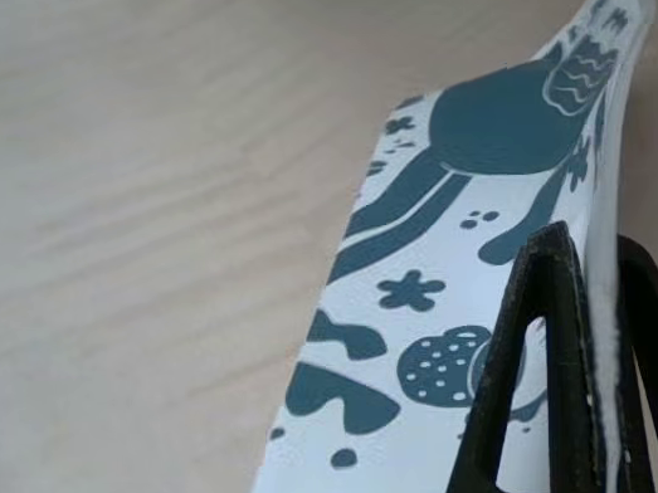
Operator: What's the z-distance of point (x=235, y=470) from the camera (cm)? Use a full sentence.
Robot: From the viewpoint of this photo, point (x=235, y=470) is 22 cm away.
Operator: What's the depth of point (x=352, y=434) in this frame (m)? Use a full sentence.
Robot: In camera coordinates, point (x=352, y=434) has a depth of 0.20 m.
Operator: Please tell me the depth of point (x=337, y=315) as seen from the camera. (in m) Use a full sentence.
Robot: The camera sees point (x=337, y=315) at a depth of 0.24 m.
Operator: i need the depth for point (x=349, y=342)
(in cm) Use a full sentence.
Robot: Point (x=349, y=342) appears at a camera distance of 22 cm.
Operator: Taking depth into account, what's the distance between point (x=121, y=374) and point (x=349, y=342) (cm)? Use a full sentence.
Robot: distance from point (x=121, y=374) to point (x=349, y=342) is roughly 6 cm
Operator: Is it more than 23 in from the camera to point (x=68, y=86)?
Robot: No
